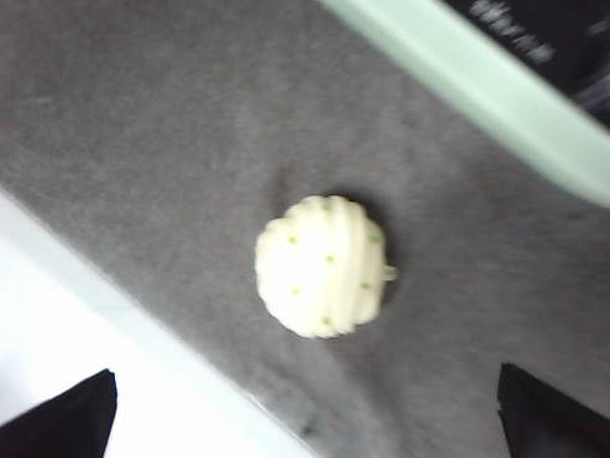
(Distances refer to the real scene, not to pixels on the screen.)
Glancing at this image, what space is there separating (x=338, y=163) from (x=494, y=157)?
6.6 cm

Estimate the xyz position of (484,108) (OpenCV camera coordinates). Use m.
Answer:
(0.061, -0.041, 0.193)

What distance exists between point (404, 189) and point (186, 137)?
98mm

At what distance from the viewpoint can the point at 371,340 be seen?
24.1 centimetres

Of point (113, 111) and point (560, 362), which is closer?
point (560, 362)

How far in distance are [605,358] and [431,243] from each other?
8.5cm

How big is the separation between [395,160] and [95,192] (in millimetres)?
133

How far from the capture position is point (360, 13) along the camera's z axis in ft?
0.654

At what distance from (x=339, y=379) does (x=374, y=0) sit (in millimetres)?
150

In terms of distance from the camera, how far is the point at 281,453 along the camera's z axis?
242mm

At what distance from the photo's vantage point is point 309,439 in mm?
242

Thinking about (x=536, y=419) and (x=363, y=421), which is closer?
(x=536, y=419)

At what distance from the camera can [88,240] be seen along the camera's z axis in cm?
25.3

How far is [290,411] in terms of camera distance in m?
0.243

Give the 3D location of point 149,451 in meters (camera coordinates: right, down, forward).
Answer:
(-0.068, 0.098, 0.246)

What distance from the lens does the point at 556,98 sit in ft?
0.608

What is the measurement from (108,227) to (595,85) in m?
0.199

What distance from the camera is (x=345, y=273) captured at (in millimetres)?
219

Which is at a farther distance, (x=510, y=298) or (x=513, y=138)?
(x=510, y=298)

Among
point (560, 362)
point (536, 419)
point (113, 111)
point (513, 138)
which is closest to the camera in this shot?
point (536, 419)

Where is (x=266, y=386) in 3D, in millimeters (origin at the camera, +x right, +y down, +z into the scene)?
(-17, 69, 244)

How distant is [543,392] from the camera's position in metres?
0.105

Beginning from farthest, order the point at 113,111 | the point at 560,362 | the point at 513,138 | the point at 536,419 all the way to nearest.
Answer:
the point at 113,111 > the point at 560,362 > the point at 513,138 > the point at 536,419
